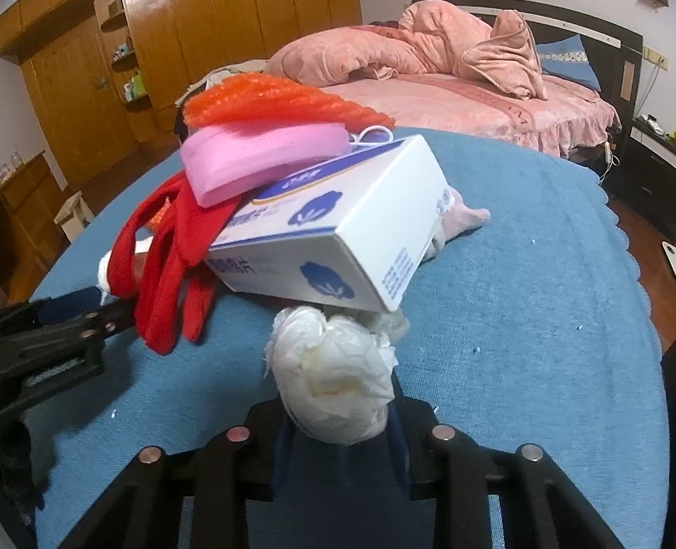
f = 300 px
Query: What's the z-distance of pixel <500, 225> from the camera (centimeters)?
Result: 18.3 centimeters.
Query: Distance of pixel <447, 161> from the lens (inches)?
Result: 9.9 inches.
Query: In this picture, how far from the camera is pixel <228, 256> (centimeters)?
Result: 11.7 centimeters.
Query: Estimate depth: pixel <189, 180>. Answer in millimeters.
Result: 128 millimeters.
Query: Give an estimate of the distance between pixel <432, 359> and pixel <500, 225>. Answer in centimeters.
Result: 11.5 centimeters.
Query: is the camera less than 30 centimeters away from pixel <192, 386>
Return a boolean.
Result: True
